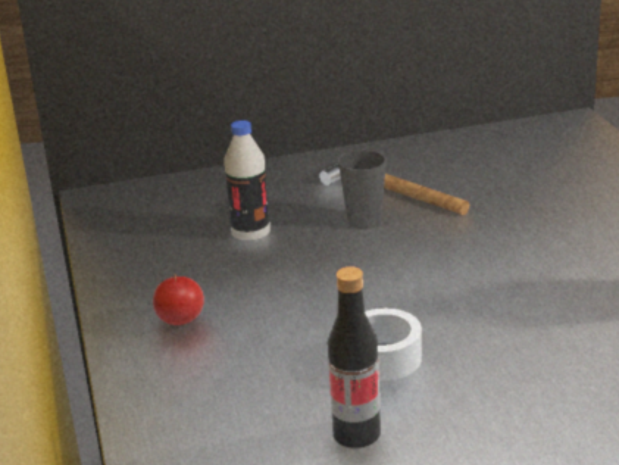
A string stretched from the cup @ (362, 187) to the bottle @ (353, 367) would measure 2 ft.
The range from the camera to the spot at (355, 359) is 4 ft.
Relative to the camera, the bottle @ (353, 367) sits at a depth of 4 ft.
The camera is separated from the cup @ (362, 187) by 6 ft.
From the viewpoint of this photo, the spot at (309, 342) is 5 ft away.
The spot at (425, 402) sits 5 ft from the camera.
